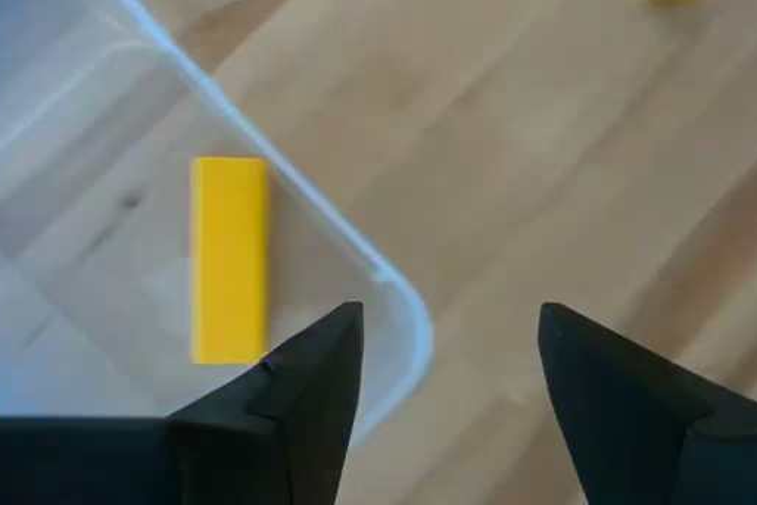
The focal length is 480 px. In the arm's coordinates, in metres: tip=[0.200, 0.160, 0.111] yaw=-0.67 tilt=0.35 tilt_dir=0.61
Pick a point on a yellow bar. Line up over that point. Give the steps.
Yellow bar: pixel (229, 259)
Spot straight below the gripper: (410, 281)
Offset right in the image ≈ -0.081 m
Offset up in the image ≈ 0.012 m
Image right, in the arm's axes = (cos(yaw), sin(yaw)) = (cos(-0.67), sin(-0.67)) = (0.784, -0.621)
Image up, in the arm's axes = (-sin(yaw), cos(yaw)) = (0.621, 0.784)
Move = offset right * image right + offset up * image up = -0.081 * (0.784, -0.621) + 0.012 * (0.621, 0.784) = (-0.056, 0.060) m
Target = tip + move = (0.200, 0.160) + (-0.056, 0.060) = (0.144, 0.220) m
Distance to move = sqrt((-0.056)^2 + 0.060^2) = 0.082 m
Lined up before the move (within 0.02 m)? 0.082 >= 0.02, so no
